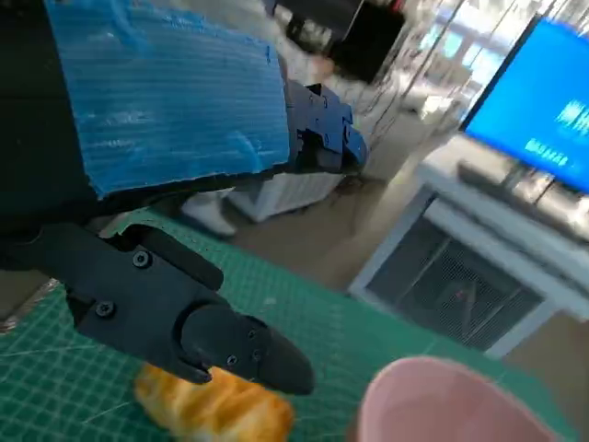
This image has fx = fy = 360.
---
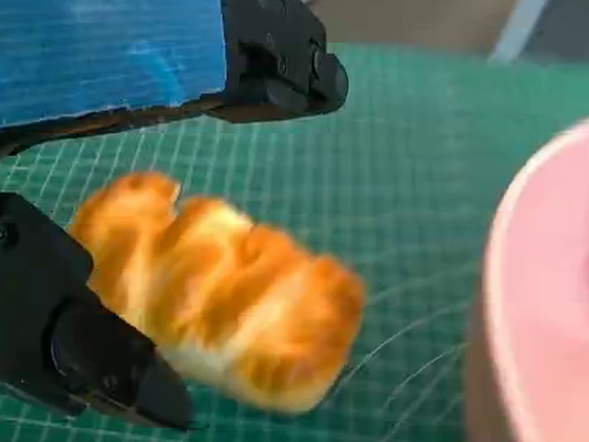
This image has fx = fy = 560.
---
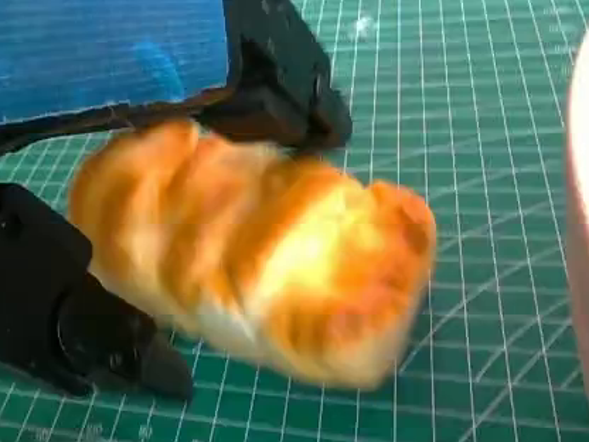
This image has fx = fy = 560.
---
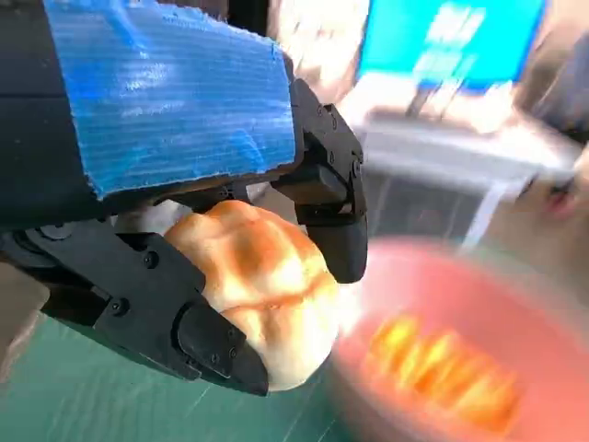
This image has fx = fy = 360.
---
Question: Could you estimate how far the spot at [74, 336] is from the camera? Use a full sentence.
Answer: The spot at [74, 336] sits 300 mm from the camera.

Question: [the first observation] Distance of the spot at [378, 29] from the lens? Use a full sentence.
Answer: The camera is separated from the spot at [378, 29] by 1547 mm.

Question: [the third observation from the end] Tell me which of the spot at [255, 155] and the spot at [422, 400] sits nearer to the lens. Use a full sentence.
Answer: Between the spot at [255, 155] and the spot at [422, 400], the lens is nearest to the spot at [422, 400].

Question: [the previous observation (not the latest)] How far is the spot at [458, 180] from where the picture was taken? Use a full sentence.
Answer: In camera coordinates, the spot at [458, 180] has a depth of 205 mm.

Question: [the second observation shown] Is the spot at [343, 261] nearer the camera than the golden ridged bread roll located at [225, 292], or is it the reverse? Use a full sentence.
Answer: Comparing how far the spot at [343, 261] and the golden ridged bread roll located at [225, 292] are from the camera, the nearer is the golden ridged bread roll located at [225, 292].

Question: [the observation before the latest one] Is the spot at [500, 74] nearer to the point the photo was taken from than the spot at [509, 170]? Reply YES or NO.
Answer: NO

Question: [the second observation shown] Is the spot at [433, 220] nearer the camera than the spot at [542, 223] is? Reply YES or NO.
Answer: NO

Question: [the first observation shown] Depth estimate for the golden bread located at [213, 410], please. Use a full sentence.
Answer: Relative to the camera, the golden bread located at [213, 410] sits at a depth of 226 mm.

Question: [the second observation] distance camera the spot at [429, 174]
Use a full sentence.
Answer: Measured from the camera, the spot at [429, 174] is 291 mm away.

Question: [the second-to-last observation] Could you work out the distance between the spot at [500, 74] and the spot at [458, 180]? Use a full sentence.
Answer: distance from the spot at [500, 74] to the spot at [458, 180] is roughly 65 mm

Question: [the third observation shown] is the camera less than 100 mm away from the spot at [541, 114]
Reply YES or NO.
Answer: NO

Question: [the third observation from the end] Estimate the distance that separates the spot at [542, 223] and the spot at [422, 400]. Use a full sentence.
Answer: Going straight from the spot at [542, 223] to the spot at [422, 400] covers 82 mm.

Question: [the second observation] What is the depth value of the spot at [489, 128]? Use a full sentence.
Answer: The spot at [489, 128] sits 319 mm from the camera.

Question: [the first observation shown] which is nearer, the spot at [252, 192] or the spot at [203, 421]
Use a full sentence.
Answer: Of the spot at [252, 192] and the spot at [203, 421], the camera is closer to the spot at [203, 421].

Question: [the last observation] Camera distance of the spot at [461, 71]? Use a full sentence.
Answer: The spot at [461, 71] has a depth from the camera of 1101 mm.

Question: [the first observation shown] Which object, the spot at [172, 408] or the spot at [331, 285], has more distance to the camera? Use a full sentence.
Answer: Between the spot at [331, 285] and the spot at [172, 408], the one that lies farther from the camera is the spot at [331, 285].

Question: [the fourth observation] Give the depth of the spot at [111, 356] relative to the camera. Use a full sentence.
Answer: In camera coordinates, the spot at [111, 356] has a depth of 291 mm.

